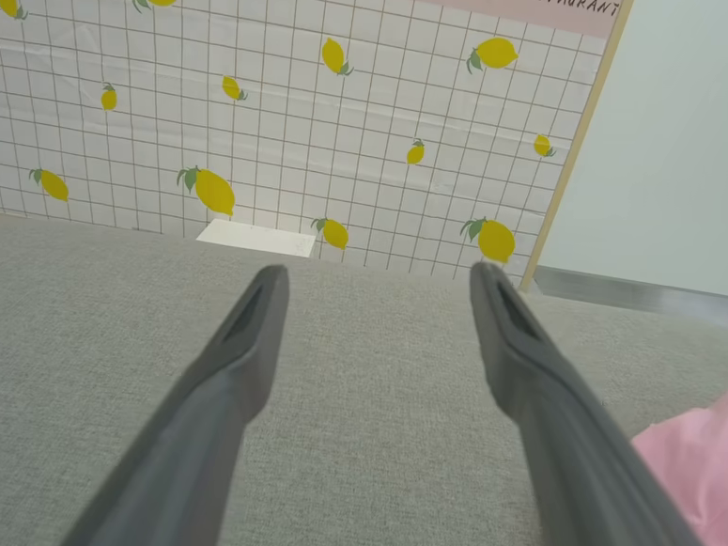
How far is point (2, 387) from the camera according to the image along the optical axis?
25.5 cm

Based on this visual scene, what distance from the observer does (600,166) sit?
1.01 metres

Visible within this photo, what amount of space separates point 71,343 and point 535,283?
0.98 metres

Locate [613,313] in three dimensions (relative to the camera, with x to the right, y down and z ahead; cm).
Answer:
(25.2, 4.0, 46.2)

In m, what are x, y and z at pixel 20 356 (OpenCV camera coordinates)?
(-0.212, 0.052, 0.277)

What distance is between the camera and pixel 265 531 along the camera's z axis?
21.3 centimetres

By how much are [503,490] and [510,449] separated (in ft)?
0.09

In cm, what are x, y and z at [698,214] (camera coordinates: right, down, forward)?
(79.2, -13.9, 106.2)

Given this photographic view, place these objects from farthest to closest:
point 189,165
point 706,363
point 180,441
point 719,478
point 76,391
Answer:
1. point 189,165
2. point 706,363
3. point 76,391
4. point 719,478
5. point 180,441

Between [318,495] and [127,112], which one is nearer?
[318,495]

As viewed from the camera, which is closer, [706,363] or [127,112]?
[706,363]

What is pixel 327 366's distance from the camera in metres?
0.31

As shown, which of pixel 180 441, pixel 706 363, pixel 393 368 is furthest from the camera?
pixel 706 363

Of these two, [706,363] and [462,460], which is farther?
[706,363]

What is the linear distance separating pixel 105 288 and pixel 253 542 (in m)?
0.23

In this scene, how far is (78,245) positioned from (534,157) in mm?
767

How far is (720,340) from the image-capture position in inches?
17.46

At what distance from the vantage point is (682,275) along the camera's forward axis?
1.15 metres

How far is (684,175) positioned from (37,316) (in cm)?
121.4

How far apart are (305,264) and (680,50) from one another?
0.94 m

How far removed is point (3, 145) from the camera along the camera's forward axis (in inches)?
35.32

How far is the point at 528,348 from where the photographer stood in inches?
3.19

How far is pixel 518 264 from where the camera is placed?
969 millimetres
